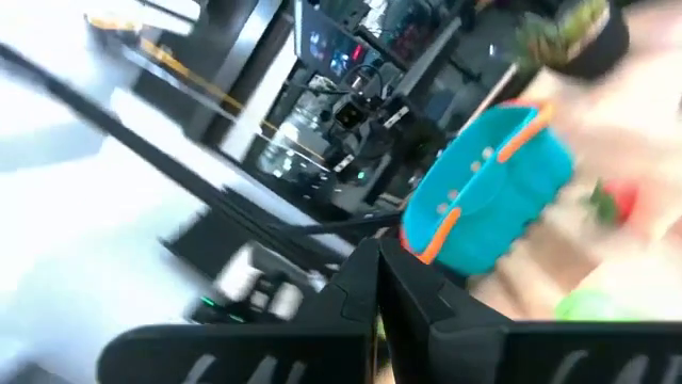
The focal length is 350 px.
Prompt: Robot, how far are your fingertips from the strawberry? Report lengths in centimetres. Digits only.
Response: 28.4

